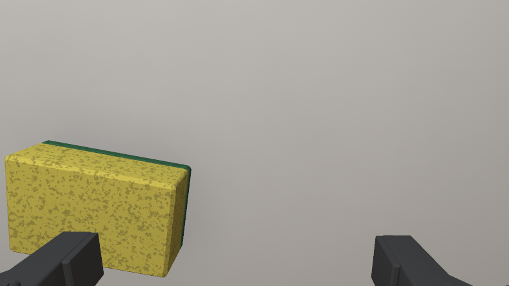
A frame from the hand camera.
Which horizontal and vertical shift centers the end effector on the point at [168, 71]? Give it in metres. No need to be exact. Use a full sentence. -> You point straight at the point at [168, 71] after moving 0.05 m left and 0.05 m up.
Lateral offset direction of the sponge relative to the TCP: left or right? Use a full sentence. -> Horizontally, the sponge is offset from the gripper to the left.
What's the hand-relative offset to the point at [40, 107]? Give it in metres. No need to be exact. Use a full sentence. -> In gripper coordinates, the offset from the fingertips to the point at [40, 107] is 0.13 m left, 0.03 m up and 0.11 m forward.
